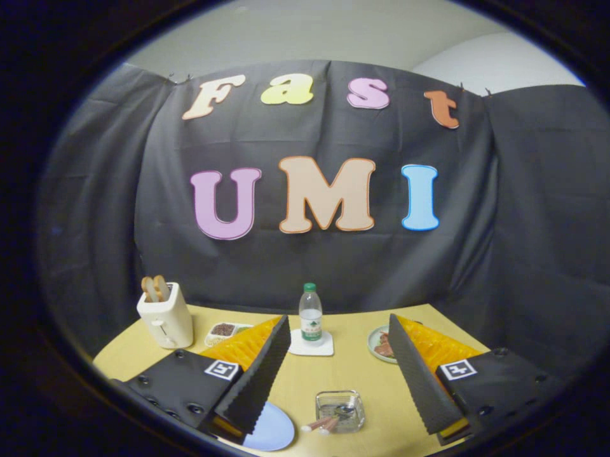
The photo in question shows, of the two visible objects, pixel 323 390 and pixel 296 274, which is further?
pixel 296 274

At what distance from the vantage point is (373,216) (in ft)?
2.45

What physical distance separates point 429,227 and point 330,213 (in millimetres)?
417

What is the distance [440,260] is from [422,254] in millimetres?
92

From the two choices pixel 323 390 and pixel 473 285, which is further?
pixel 473 285

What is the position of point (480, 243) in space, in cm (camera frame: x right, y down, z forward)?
(79.8, 7.2, 71.1)

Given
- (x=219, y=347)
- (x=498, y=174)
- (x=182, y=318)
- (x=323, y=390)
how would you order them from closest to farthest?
(x=219, y=347) < (x=323, y=390) < (x=182, y=318) < (x=498, y=174)

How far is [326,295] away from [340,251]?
8.17 inches

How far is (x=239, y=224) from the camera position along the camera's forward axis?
0.75 meters

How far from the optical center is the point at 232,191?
744 millimetres

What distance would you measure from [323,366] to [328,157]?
2.525ft

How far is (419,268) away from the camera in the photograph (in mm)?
734

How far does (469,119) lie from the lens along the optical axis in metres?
0.67

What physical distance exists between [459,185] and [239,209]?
923mm

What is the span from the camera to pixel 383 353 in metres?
0.41

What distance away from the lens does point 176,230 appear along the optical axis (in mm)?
758

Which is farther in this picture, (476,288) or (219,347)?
(476,288)

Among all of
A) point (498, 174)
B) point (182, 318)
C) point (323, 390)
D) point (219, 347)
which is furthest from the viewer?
point (498, 174)

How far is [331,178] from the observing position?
740mm

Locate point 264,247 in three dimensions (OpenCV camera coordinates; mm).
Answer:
(-151, 78, 761)

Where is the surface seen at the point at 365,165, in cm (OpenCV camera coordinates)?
(21.8, -27.6, 73.5)

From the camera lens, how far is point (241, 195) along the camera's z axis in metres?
0.74

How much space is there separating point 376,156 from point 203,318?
0.95 m
